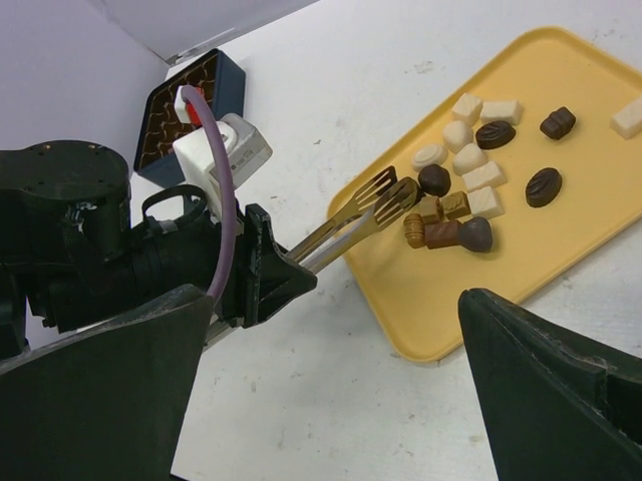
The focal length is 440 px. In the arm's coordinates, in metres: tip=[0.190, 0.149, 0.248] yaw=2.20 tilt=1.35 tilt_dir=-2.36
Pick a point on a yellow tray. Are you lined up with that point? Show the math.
Yellow tray: pixel (552, 72)
Where the gripper would land if lowered straight down: (509, 375)
Offset right in the image: about 0.084 m
Offset up in the image: about 0.275 m
Image right, in the arm's axes = (cos(yaw), sin(yaw)) = (cos(2.20), sin(2.20)) = (-0.589, 0.808)
Image up, in the arm's axes = (-sin(yaw), cos(yaw)) = (-0.808, -0.589)
Move = offset right * image right + offset up * image up = 0.084 * (-0.589, 0.808) + 0.275 * (-0.808, -0.589) = (-0.272, -0.094) m
Target = tip + move = (0.190, 0.149) + (-0.272, -0.094) = (-0.082, 0.055) m
Length of the move = sqrt((-0.272)^2 + (-0.094)^2) = 0.288 m
Lined up (within 0.02 m)? 0.288 >= 0.02, so no
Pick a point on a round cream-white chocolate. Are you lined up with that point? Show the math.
Round cream-white chocolate: pixel (430, 155)
Where the gripper would land if lowered straight down: (509, 375)
Offset right in the image: about -0.041 m
Offset up in the image: about 0.218 m
Image right, in the arm's axes = (cos(yaw), sin(yaw)) = (cos(2.20), sin(2.20)) = (-0.589, 0.808)
Image up, in the arm's axes = (-sin(yaw), cos(yaw)) = (-0.808, -0.589)
Move = offset right * image right + offset up * image up = -0.041 * (-0.589, 0.808) + 0.218 * (-0.808, -0.589) = (-0.152, -0.162) m
Target = tip + move = (0.190, 0.149) + (-0.152, -0.162) = (0.038, -0.013) m
Length of the move = sqrt((-0.152)^2 + (-0.162)^2) = 0.222 m
Lined up (within 0.02 m)? 0.222 >= 0.02, so no
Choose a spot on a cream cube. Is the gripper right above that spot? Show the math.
Cream cube: pixel (487, 175)
Where the gripper would land if lowered straight down: (509, 375)
Offset right in the image: about 0.011 m, after correcting for the viewing angle (in raw pixels, the point is left of the landing spot)
Offset up in the image: about 0.174 m
Image right, in the arm's axes = (cos(yaw), sin(yaw)) = (cos(2.20), sin(2.20)) = (-0.589, 0.808)
Image up, in the arm's axes = (-sin(yaw), cos(yaw)) = (-0.808, -0.589)
Move = offset right * image right + offset up * image up = 0.011 * (-0.589, 0.808) + 0.174 * (-0.808, -0.589) = (-0.147, -0.094) m
Target = tip + move = (0.190, 0.149) + (-0.147, -0.094) = (0.043, 0.055) m
Length of the move = sqrt((-0.147)^2 + (-0.094)^2) = 0.174 m
Lined up (within 0.02 m)? 0.174 >= 0.02, so no
